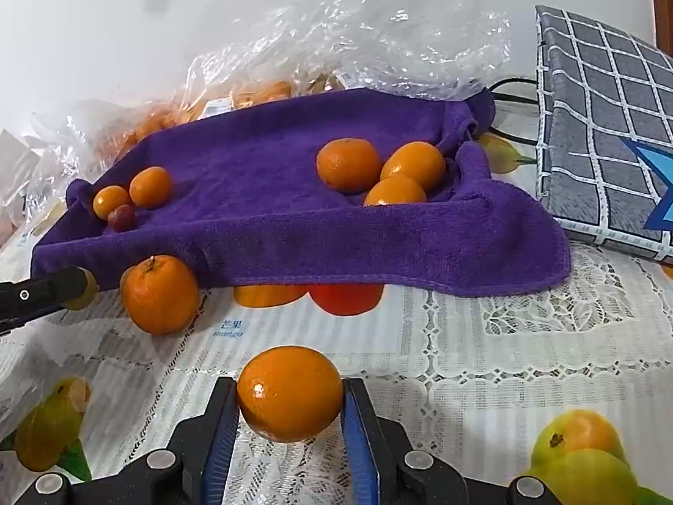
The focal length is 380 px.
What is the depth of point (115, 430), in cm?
16.1
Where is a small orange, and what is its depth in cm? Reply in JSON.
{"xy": [290, 394], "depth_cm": 10.2}
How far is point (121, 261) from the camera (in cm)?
22.8
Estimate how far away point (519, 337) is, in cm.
13.6
